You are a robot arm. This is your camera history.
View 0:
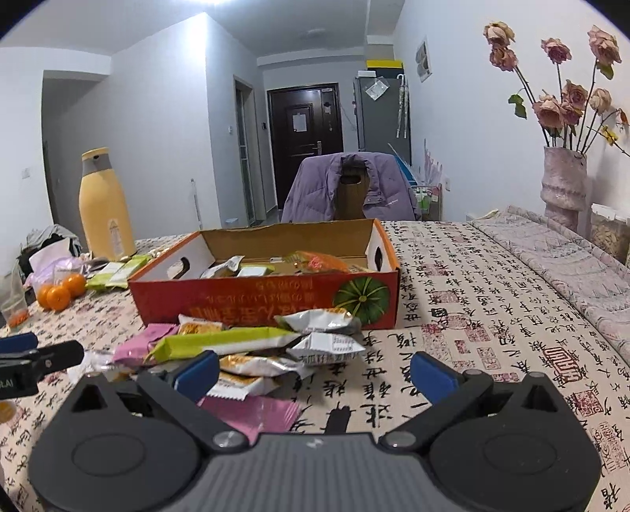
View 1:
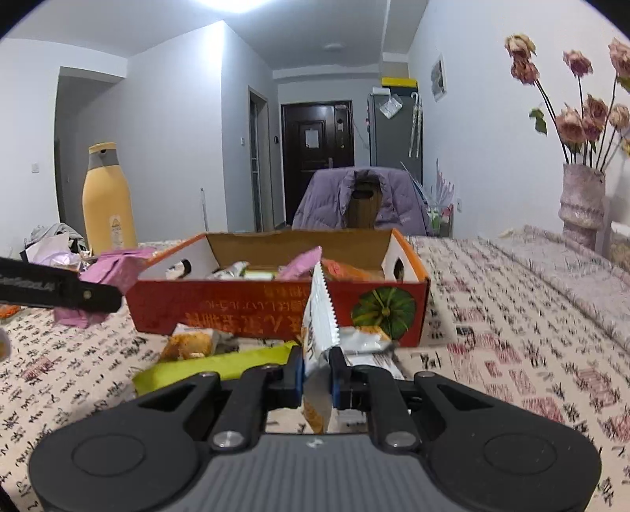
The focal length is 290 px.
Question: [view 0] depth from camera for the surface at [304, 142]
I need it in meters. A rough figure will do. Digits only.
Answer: 4.39

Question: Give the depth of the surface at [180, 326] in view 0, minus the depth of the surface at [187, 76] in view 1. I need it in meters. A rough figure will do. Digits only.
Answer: -1.95

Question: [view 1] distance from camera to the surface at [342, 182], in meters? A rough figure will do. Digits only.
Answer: 1.21

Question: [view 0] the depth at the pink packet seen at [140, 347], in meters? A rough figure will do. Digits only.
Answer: 0.25

